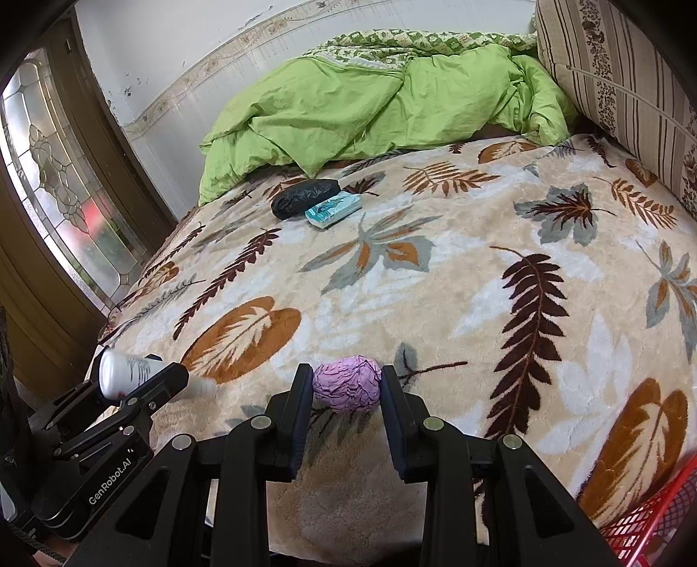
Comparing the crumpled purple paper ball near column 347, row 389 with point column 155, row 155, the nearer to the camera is the crumpled purple paper ball near column 347, row 389.
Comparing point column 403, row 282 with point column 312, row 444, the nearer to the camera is point column 312, row 444.
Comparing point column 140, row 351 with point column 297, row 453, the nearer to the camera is point column 297, row 453.
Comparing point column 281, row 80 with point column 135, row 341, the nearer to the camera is point column 135, row 341.
